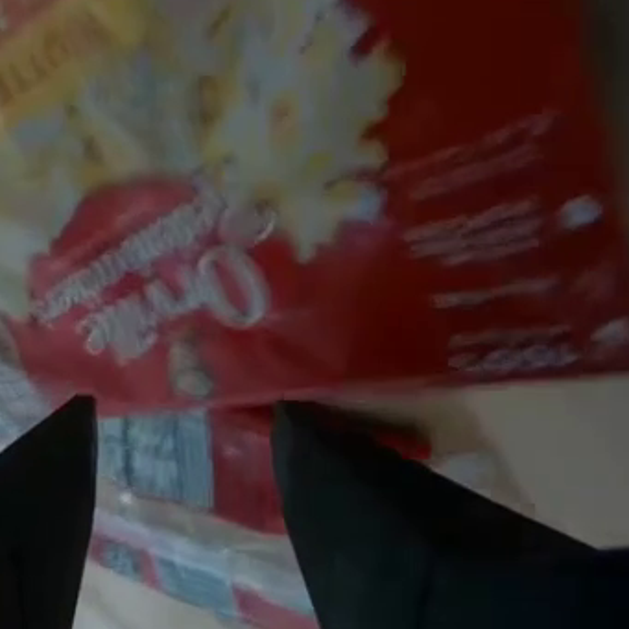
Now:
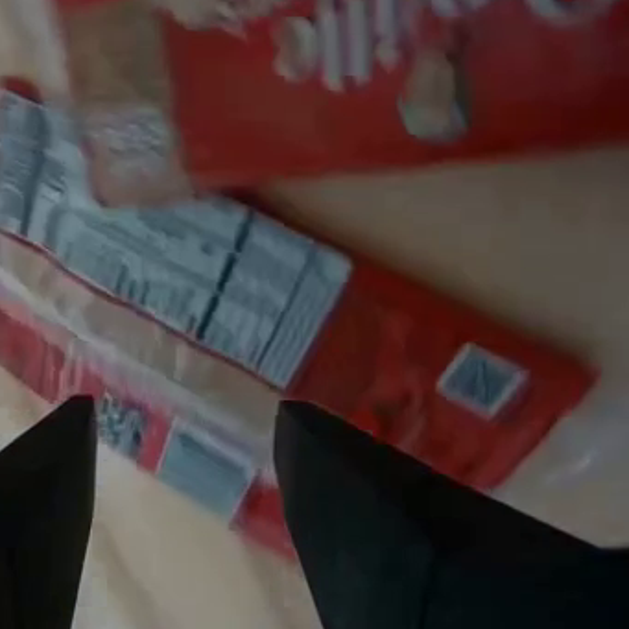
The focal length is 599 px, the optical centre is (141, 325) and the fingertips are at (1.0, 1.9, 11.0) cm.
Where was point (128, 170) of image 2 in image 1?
[17, 408]
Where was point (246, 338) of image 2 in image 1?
[165, 480]
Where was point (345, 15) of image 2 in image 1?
[112, 318]
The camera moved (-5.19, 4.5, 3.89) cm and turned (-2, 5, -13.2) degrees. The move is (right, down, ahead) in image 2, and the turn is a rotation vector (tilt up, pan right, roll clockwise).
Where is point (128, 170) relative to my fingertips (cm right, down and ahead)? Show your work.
Same point in image 1: (17, 408)
Lens distortion: small
With the camera's turn undone = (17, 408) rotated by (2, -5, 13.2) degrees = (-51, 352)
Disparity in y = 352 − 170 = 182 px
Pixels from centre = 352 − 325 = 27 px
Depth = (focal length × move down − pixels from centre × move ahead) / disparity = (599 × 4.5 − 27 × 3.89) / 182 = (2695.5 − 105.03) / 182 = 2590.47 / 182 = 14.2 cm
Right of the camera = (x − centre x) × depth / focal length = (128 − 141) × 14.2 / 599 = -0.3 cm
Down from the camera = (y − centre y) × depth / focal length = (170 − 325) × 14.2 / 599 = -3.7 cm
Offset = (right, down, depth) − fingertips = (-0.3, -3.7, 14.2) − (1.0, 1.9, 11.0) = (-1.3, -5.6, 3.2) cm
Would the fingertips close on that exact spot? no
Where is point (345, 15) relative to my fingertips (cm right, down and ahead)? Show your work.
Same point in image 1: (112, 318)
Lens distortion: small
With the camera's turn undone = (112, 318) rotated by (2, -5, 13.2) degrees = (64, 285)
Disparity in x = 64 − 345 = -281 px
Pixels from centre = 64 − 141 = -77 px
Depth = (focal length × move right − pixels from centre × move ahead) / disparity = (599 × (-5.19) − (-77) × 3.89) / (-281) = (-3108.81 − (-299.53)) / (-281) = -2809.28 / (-281) = 10.0 cm
Right of the camera = (x − centre x) × depth / focal length = (345 − 141) × 10.0 / 599 = 3.4 cm
Down from the camera = (y − centre y) × depth / focal length = (15 − 325) × 10.0 / 599 = -5.2 cm
Offset = (right, down, depth) − fingertips = (3.4, -5.2, 10.0) − (1.0, 1.9, 11.0) = (2.4, -7.1, -1.0) cm
Would the fingertips close on that exact spot? no
